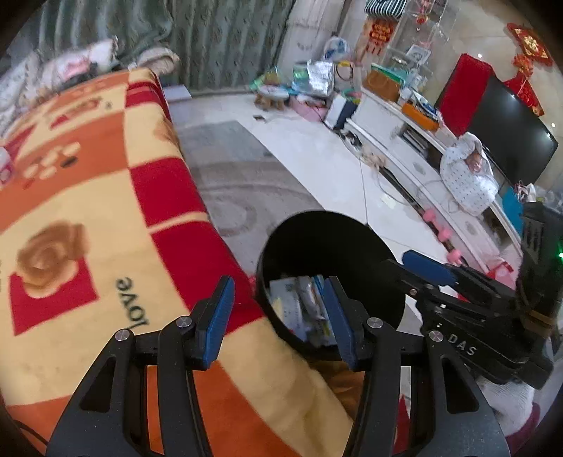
(1) Pick the farther one: the black round trash bin near (317, 229) or the white TV cabinet near (405, 148).
Solution: The white TV cabinet.
(2) The surface at (299, 62) and the surface at (380, 288): which one is nearer to the camera?
Solution: The surface at (380, 288).
(3) How much distance separates the camera from the surface at (374, 386) in metres? Roughly is fine.
Solution: 0.05m.
(4) the depth at the surface at (262, 144) in metres? Roughly is fine.
Solution: 1.25m.
(5) Let me know the depth of the surface at (412, 314). I need it in metres. Roughly is fine.
Solution: 0.78m.
(6) Okay, the surface at (358, 82) versus the surface at (127, 285): which one's closer to the camera?
Solution: The surface at (127, 285).
(7) Please give distance of the white TV cabinet near (405, 148) from the black round trash bin near (317, 229). I need it in metres. Roughly is fine.
Solution: 1.37m.
